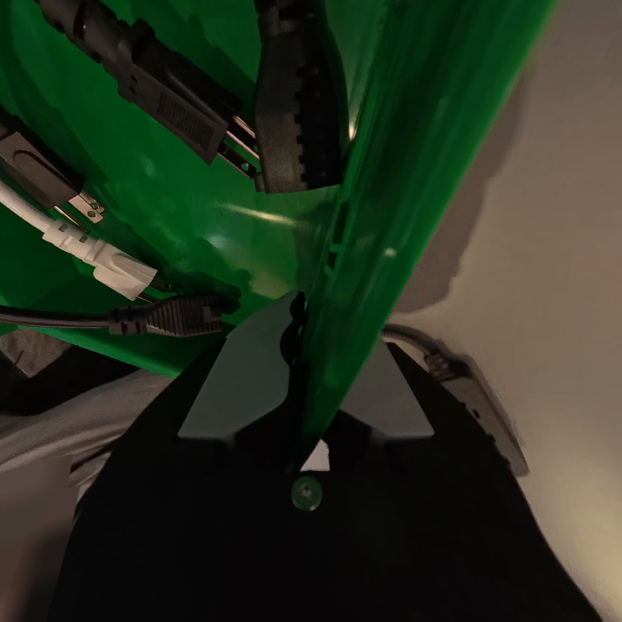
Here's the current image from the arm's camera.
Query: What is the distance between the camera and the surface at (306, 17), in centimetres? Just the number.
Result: 7.5
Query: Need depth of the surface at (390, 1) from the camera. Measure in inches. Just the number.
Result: 3.4
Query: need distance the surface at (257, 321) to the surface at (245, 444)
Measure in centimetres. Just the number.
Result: 5.1
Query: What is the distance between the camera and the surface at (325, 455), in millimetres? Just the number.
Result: 382
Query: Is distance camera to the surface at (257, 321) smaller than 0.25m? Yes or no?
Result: Yes
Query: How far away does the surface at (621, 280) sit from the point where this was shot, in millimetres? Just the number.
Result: 169
